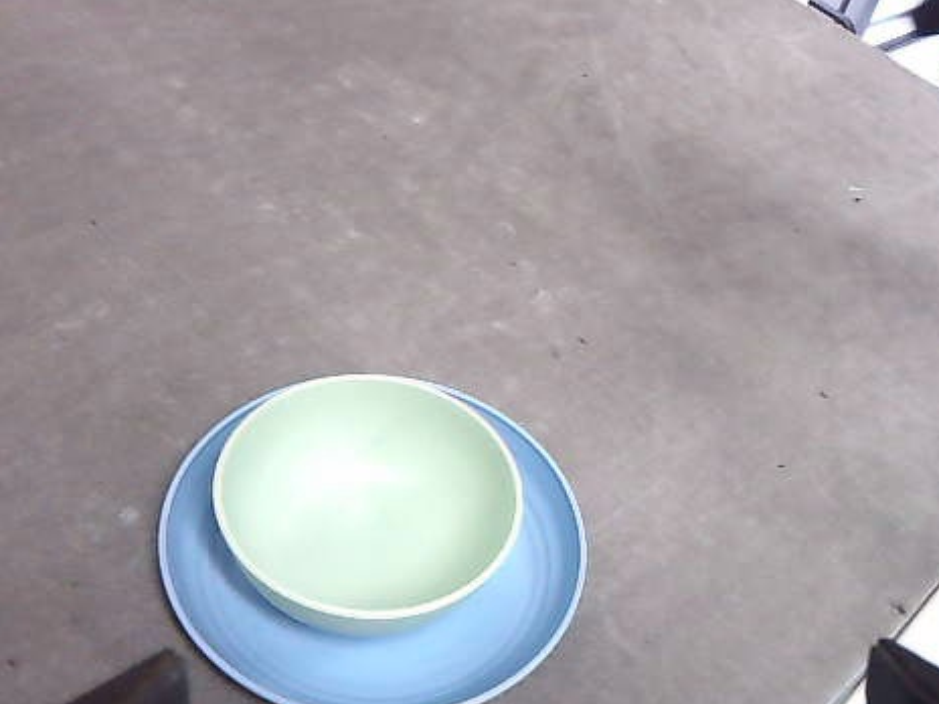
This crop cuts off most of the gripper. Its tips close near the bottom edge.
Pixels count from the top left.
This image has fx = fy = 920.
Robot, is the bowl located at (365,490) under 79 cm from your finger tips? Reply YES or NO.

YES

Check whether the blue plate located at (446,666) sits less than 20 cm away from the jaw tips. Reply YES or NO.

NO

